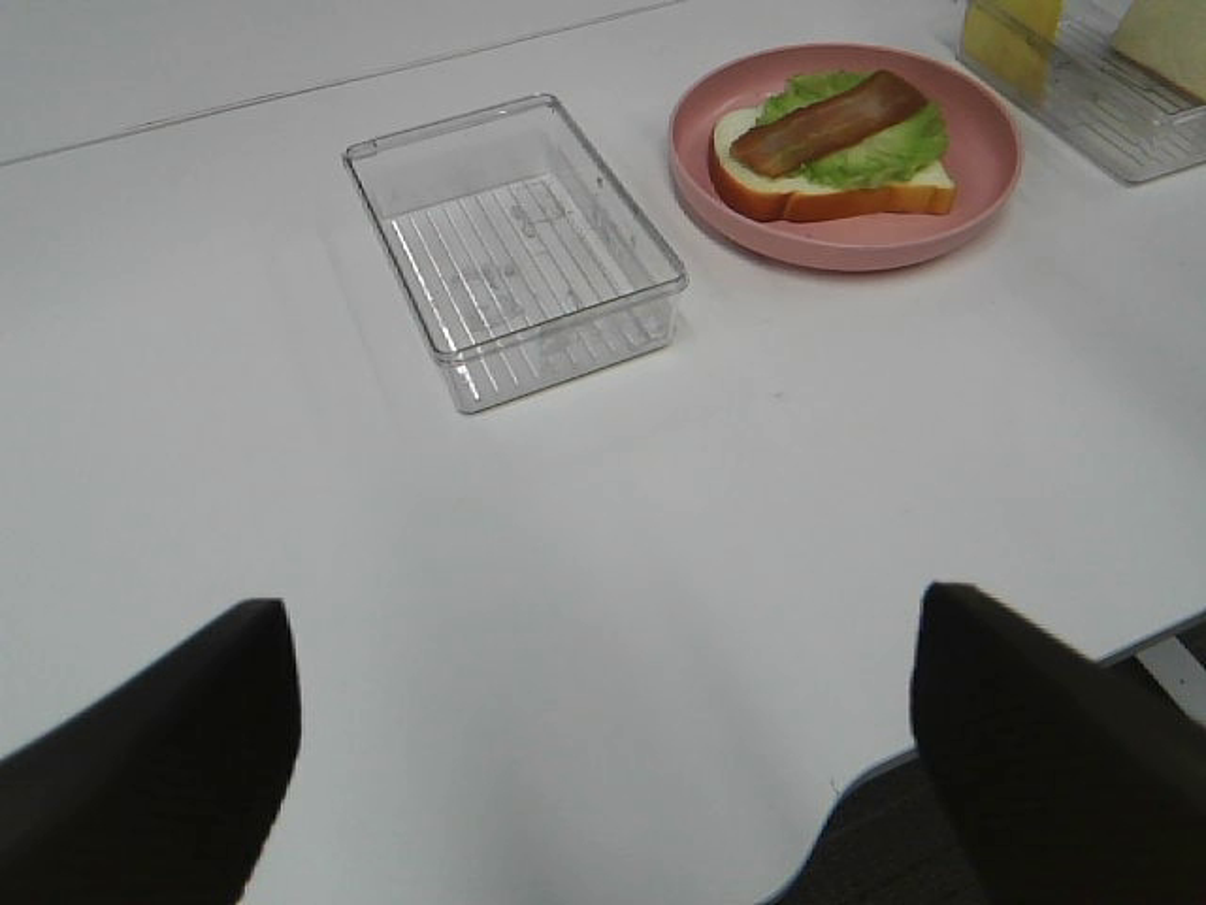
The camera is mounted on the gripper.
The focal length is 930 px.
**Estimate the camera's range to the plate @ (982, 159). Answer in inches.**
approx. 22.3 inches

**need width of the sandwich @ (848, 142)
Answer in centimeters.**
approx. 13.9 centimeters

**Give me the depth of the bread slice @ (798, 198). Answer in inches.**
approx. 21.4 inches

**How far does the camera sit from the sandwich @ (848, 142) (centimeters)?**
approx. 55.7 centimeters

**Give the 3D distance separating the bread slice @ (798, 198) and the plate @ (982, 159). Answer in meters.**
approx. 0.122 meters

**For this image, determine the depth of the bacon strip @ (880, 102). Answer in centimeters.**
approx. 57.4 centimeters

